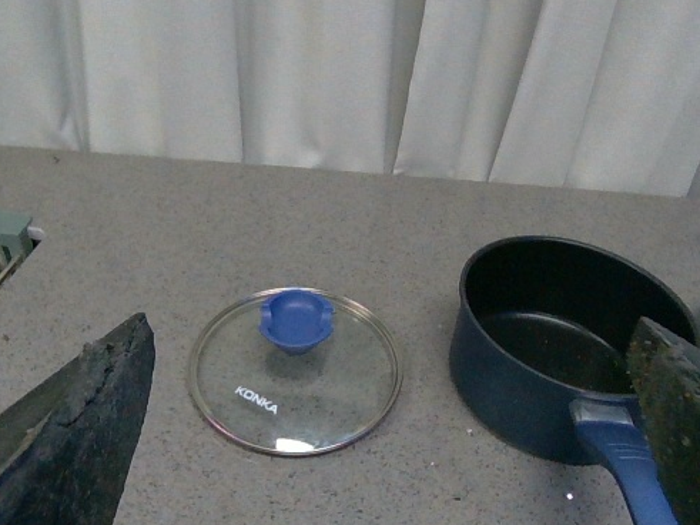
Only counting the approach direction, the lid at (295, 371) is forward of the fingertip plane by 10.2 in.
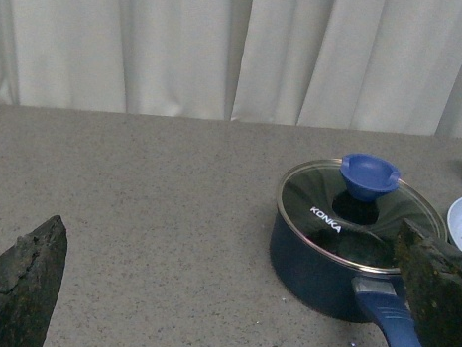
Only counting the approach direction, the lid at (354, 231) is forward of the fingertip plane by 8.4 in.
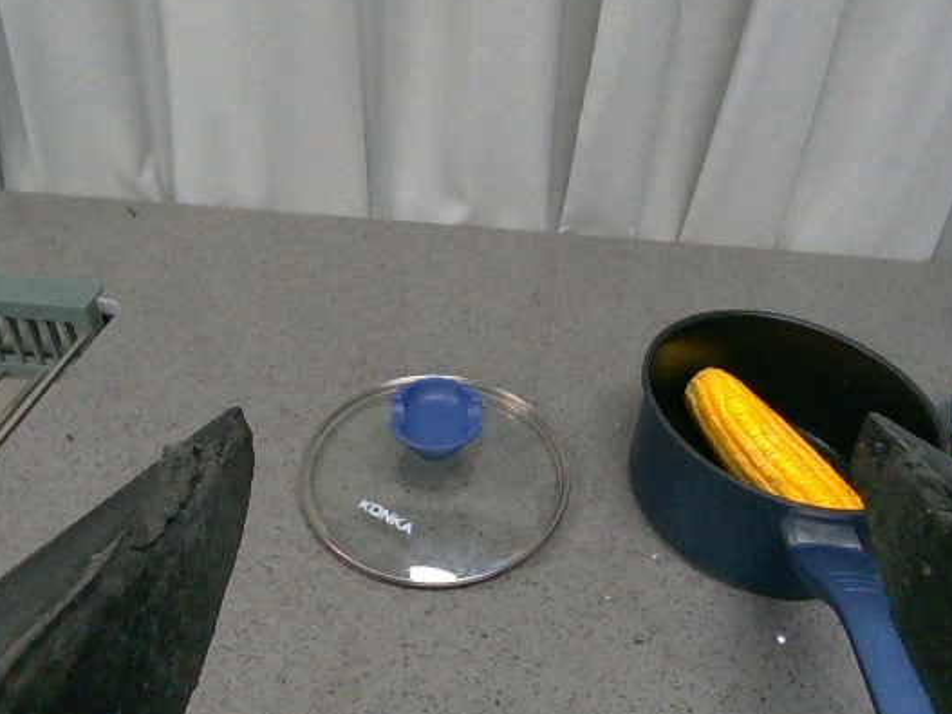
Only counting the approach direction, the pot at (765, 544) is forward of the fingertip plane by 7.2 in.
